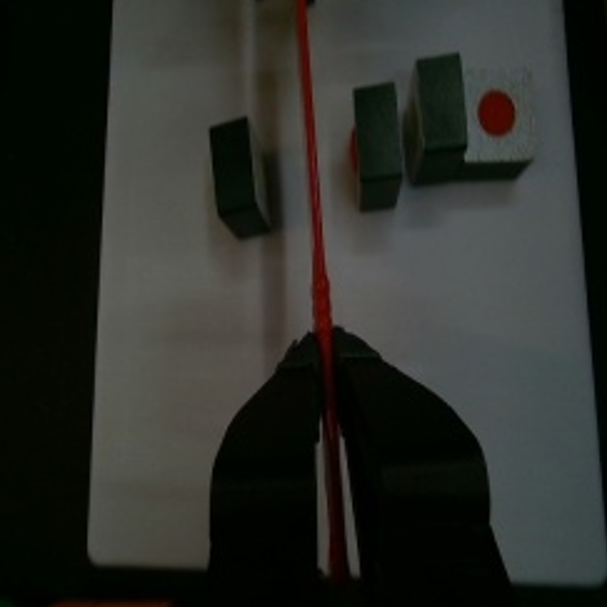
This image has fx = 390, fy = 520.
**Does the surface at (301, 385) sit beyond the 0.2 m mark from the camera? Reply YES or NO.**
NO

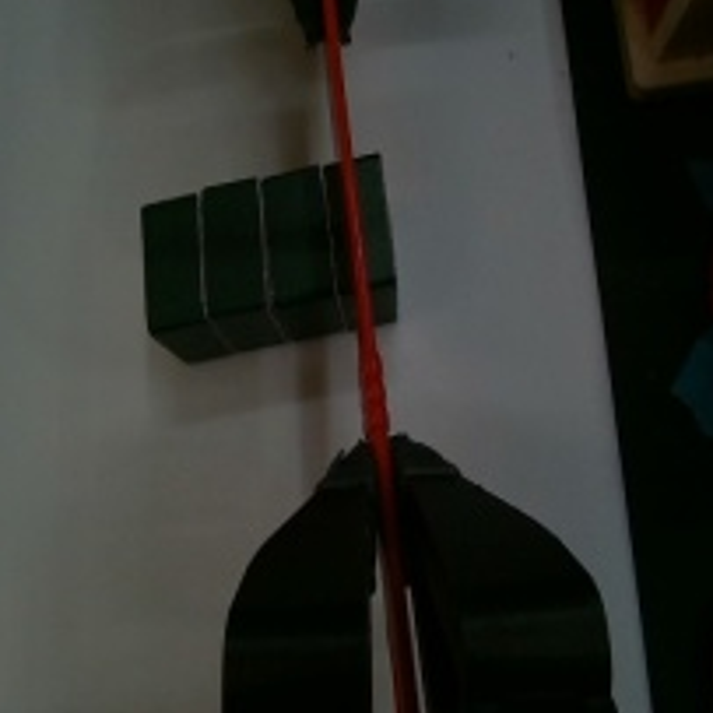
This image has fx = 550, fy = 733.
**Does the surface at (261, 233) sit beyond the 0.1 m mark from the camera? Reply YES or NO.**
YES

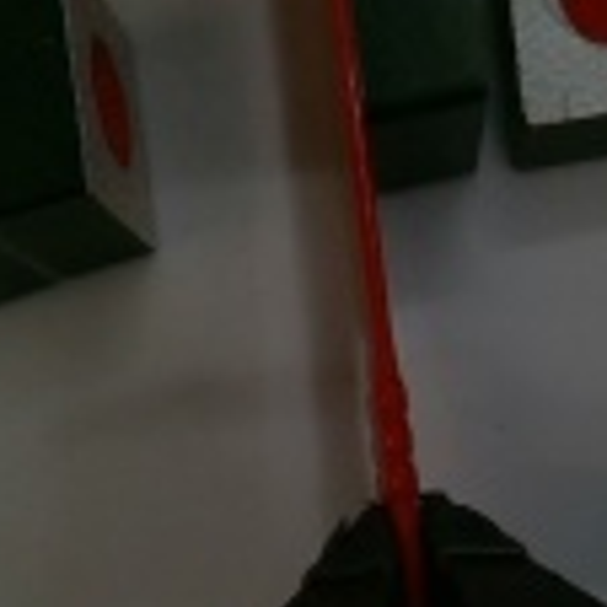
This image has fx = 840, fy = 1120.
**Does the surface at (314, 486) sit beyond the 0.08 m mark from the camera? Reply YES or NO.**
YES

